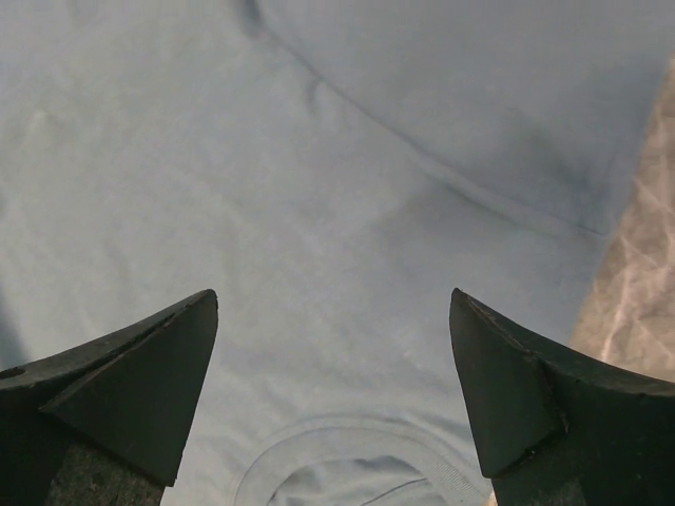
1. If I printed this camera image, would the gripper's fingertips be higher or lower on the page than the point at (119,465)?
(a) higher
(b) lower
a
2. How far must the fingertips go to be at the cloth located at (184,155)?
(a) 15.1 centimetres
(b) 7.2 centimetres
a
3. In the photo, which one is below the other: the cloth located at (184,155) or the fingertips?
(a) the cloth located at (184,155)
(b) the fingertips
b
